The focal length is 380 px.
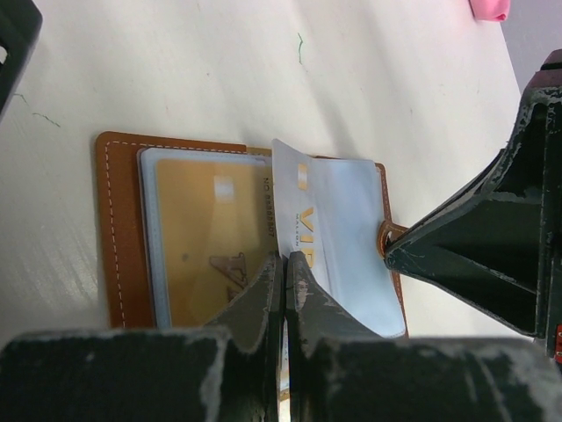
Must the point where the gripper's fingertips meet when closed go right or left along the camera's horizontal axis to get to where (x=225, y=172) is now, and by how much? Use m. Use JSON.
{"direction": "left", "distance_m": 0.024}

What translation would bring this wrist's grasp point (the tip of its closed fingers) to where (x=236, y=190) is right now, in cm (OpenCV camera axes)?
(-2.0, -2.7, 0.3)

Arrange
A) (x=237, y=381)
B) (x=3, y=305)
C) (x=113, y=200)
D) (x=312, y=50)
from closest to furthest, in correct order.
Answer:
(x=237, y=381) < (x=3, y=305) < (x=113, y=200) < (x=312, y=50)

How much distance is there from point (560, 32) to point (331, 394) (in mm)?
585

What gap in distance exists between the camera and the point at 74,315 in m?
0.112

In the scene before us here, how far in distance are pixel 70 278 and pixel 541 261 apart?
0.148m

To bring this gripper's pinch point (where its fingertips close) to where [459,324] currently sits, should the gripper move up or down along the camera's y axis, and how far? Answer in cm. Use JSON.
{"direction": "down", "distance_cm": 6.1}

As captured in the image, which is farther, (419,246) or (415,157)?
(415,157)

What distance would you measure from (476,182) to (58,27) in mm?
160

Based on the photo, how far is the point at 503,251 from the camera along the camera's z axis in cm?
14.9

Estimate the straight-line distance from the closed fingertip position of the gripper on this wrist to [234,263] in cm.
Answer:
2.0

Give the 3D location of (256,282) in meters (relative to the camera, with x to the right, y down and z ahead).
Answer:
(-0.007, 0.020, 0.108)

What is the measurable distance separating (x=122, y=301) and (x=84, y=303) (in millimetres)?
11

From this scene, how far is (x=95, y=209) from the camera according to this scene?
4.71 inches

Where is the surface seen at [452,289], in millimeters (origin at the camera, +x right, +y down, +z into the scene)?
(81, 37, 175)

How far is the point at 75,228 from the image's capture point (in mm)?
115

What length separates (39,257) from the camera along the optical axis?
0.355 ft

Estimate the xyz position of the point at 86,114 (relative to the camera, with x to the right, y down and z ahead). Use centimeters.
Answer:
(-6.2, -3.1, 12.2)

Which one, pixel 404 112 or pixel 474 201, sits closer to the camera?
pixel 474 201

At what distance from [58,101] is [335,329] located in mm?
106

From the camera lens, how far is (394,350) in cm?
3.2

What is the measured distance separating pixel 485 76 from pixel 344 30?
226 mm

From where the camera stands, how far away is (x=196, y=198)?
0.460ft

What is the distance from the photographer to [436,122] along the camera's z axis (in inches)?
11.17

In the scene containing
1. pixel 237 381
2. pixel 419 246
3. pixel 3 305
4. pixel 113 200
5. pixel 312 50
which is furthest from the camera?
pixel 312 50

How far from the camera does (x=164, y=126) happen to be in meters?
0.139

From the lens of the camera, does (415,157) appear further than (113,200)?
Yes
